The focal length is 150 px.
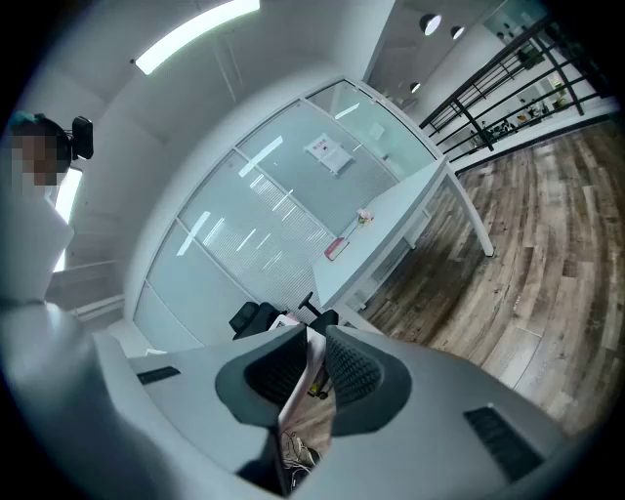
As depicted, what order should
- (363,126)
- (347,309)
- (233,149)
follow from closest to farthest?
(347,309) → (233,149) → (363,126)

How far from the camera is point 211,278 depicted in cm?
149.8

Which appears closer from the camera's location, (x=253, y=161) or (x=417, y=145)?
(x=253, y=161)

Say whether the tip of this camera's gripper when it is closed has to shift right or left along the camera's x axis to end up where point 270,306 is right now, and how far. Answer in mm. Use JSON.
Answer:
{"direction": "left", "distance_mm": 466}

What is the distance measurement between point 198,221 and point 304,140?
1581 mm

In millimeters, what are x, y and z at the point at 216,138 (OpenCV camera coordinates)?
(-1314, -1498, 1444)

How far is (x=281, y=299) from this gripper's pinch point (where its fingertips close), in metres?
1.596

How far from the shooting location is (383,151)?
1673mm

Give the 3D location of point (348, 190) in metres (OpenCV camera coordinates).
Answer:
(0.374, -0.688, 1.593)

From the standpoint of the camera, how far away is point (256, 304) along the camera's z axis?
1442 millimetres

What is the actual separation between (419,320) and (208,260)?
2.142 meters

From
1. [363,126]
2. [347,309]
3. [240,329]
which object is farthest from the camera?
[363,126]

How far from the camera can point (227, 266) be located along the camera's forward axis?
1.510 metres

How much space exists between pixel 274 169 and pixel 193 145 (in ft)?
4.343

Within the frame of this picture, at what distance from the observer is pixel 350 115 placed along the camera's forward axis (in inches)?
63.55

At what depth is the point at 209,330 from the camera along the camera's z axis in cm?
151.6

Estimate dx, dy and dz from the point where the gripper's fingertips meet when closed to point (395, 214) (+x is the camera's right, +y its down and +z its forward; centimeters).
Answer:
(39.2, -22.8, 53.5)

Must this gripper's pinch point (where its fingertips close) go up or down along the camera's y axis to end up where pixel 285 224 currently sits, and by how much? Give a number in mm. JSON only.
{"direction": "up", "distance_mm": 342}

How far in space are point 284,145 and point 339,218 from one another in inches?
43.06

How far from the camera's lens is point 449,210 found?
1.411 m

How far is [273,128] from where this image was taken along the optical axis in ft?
4.833

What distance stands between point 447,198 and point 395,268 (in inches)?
49.78

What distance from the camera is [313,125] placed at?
1510 mm

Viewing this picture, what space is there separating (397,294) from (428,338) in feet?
1.984

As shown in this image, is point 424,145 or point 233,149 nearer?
point 233,149

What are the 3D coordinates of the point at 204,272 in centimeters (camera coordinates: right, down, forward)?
(-130.7, 26.0, 148.7)

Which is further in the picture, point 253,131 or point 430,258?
point 253,131
